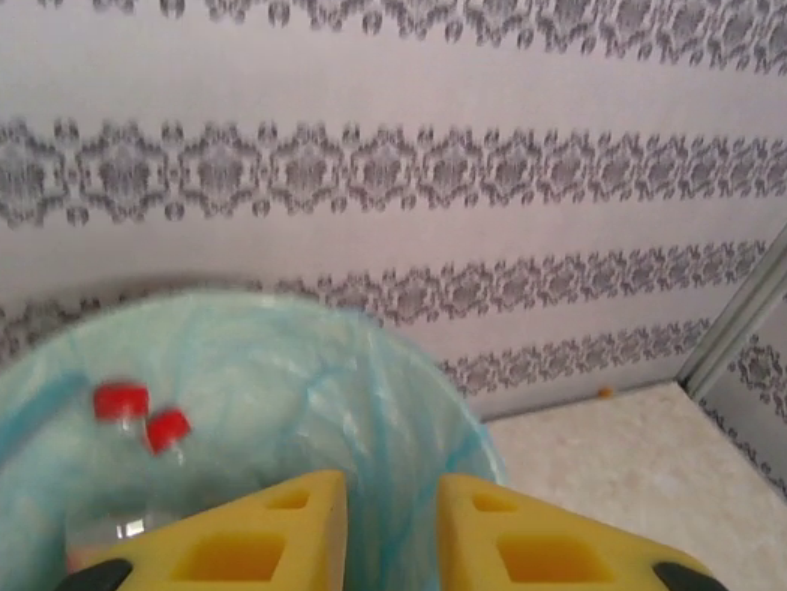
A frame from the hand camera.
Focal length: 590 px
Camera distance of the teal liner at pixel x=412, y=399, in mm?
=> 352
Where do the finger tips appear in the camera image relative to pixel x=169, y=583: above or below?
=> above
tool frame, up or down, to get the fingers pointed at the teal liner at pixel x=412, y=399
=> down
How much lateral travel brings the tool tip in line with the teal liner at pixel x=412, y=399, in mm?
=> 13 to the right
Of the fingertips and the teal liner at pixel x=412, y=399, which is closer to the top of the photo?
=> the teal liner at pixel x=412, y=399
